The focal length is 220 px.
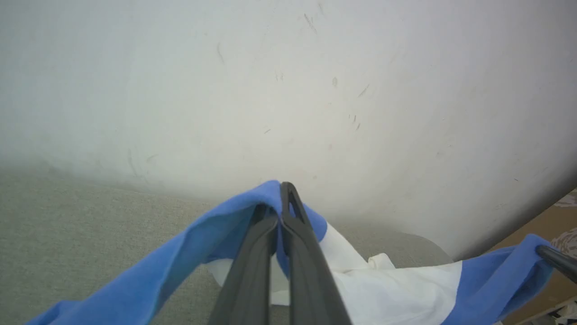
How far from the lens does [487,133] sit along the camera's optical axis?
501 mm

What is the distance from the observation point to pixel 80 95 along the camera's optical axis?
1.137 ft

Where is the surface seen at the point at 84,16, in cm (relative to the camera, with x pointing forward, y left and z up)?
(28.3, 27.4, 18.9)

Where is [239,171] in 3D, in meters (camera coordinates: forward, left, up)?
(0.478, 0.103, -0.033)

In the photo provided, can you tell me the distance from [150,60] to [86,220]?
0.24 meters

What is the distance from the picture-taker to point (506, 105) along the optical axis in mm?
461

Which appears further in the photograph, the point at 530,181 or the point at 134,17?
the point at 530,181

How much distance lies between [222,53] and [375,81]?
26.4cm

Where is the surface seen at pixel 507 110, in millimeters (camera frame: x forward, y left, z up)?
(470, -490, 101)

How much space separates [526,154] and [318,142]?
592mm

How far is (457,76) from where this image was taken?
408 millimetres

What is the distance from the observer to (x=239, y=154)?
17.75 inches

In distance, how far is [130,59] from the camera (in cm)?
32.4

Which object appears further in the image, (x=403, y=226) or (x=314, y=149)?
(x=403, y=226)

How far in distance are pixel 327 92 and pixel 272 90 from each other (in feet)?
0.32

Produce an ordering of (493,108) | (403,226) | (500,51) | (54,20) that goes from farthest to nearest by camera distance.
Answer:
1. (403,226)
2. (493,108)
3. (500,51)
4. (54,20)

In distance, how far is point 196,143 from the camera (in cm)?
42.6

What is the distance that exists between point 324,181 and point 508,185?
58.4cm

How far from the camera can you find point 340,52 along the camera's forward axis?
35.6 centimetres

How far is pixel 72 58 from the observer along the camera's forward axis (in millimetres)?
312

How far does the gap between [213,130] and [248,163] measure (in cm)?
10.0

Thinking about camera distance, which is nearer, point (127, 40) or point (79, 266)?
point (79, 266)

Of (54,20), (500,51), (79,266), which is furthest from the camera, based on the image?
(500,51)
